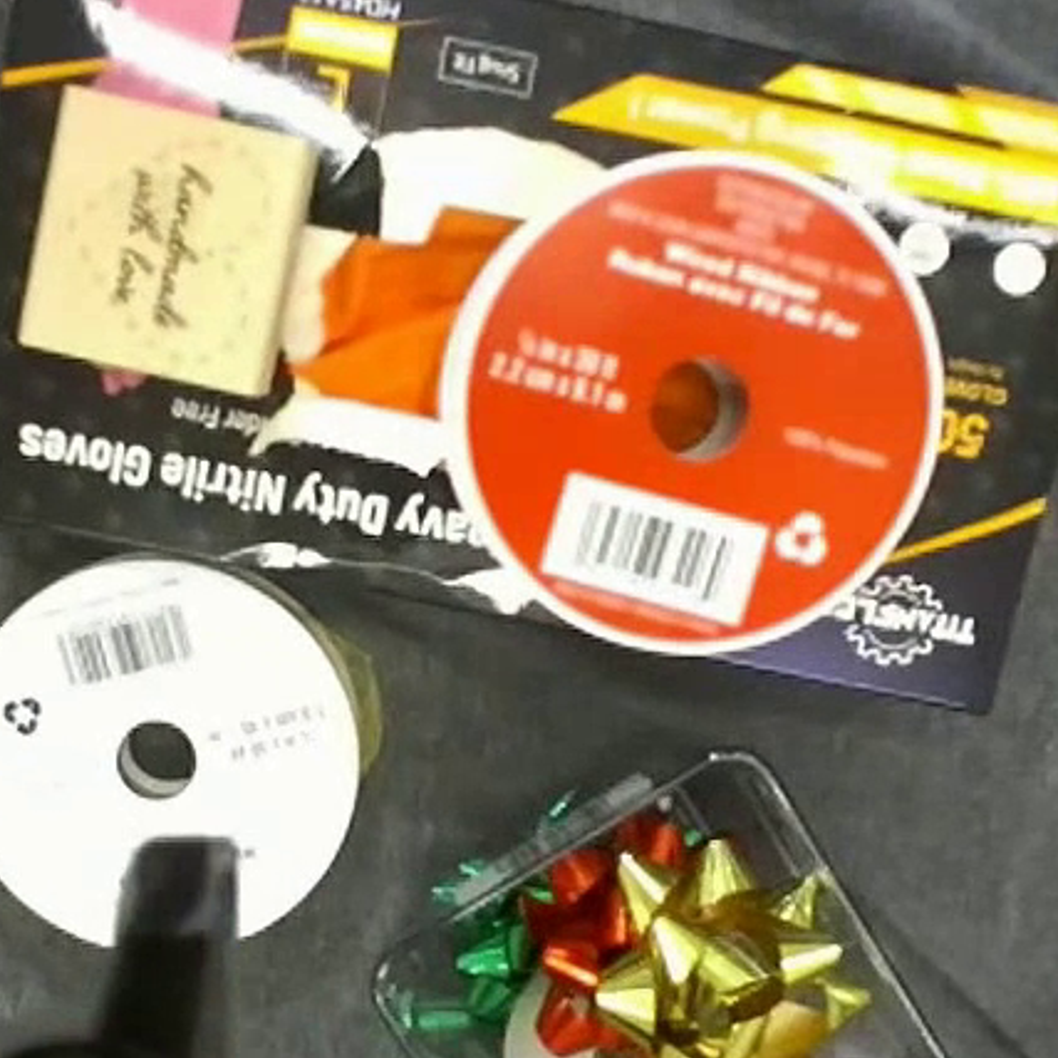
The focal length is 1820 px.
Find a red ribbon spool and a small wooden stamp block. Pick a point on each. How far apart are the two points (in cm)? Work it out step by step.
Red ribbon spool: pixel (576, 415), depth ~ 36.7 cm
Small wooden stamp block: pixel (164, 229), depth ~ 36.5 cm
Gap across the image ~ 9.1 cm
Depth gap = 36.7 - 36.5 = 0.2 cm
Distance = sqrt(gap across the image**2 + depth gap**2) = sqrt(9.1**2 + 0.2**2) = 9.1 cm
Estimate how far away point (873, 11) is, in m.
0.431
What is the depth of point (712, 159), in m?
0.358
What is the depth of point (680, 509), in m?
0.372
